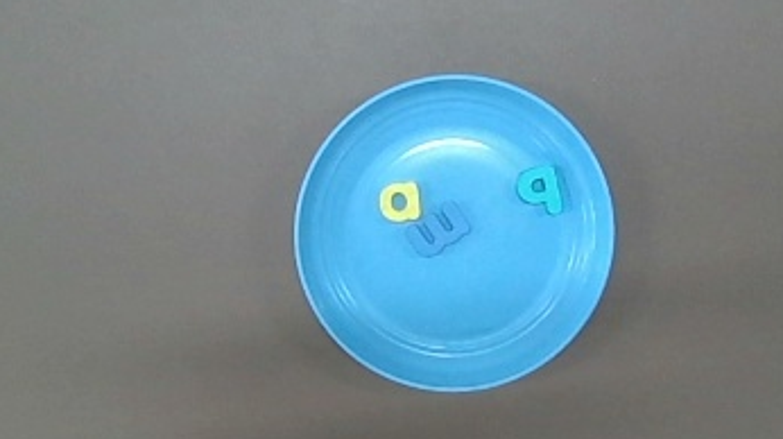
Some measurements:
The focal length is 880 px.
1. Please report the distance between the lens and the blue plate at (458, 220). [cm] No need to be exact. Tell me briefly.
Maybe 56 cm.
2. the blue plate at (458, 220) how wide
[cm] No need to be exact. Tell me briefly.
About 20 cm.
